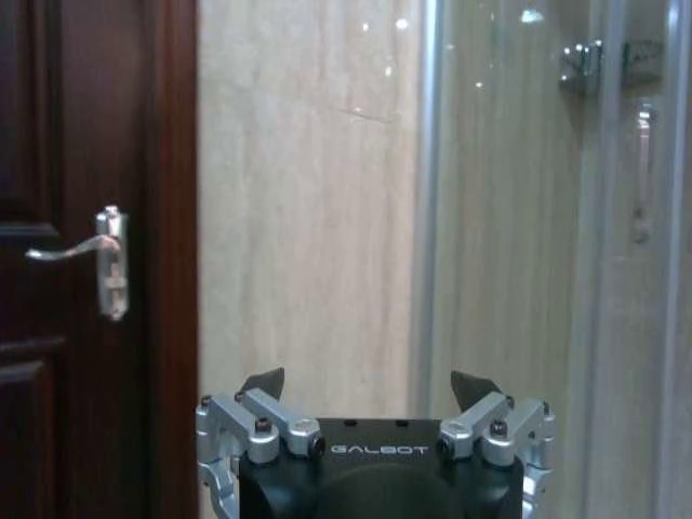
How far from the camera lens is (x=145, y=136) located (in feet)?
1.838

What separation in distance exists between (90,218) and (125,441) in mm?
293

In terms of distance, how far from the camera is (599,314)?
1241 mm

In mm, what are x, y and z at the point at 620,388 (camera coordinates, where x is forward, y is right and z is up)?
(1184, 895, -323)

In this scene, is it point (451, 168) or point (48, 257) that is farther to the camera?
point (451, 168)

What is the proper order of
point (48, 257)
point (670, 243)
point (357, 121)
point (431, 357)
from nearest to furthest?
point (670, 243), point (48, 257), point (357, 121), point (431, 357)

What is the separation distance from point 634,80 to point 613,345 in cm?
66.6

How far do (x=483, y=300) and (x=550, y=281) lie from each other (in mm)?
357

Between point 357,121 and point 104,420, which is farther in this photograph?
point 357,121

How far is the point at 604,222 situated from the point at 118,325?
56.94 inches

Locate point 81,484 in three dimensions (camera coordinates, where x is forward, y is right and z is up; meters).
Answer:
(0.584, -0.454, -0.281)

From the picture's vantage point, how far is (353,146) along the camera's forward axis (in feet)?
2.396

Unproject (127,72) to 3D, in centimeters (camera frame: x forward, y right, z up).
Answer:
(58.1, -37.5, 23.3)

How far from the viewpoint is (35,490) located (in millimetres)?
556

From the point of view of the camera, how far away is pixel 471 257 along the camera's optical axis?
3.209ft

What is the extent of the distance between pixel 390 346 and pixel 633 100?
100.9 centimetres

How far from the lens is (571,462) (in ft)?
4.213

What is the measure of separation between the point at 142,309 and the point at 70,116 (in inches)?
9.93

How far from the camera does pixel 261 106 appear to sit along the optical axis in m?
0.624

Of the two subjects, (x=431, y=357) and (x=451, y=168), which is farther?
(x=451, y=168)

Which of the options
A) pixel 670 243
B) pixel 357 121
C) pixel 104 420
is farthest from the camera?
pixel 357 121

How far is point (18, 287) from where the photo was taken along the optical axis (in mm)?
532

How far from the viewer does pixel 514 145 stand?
3.479 feet
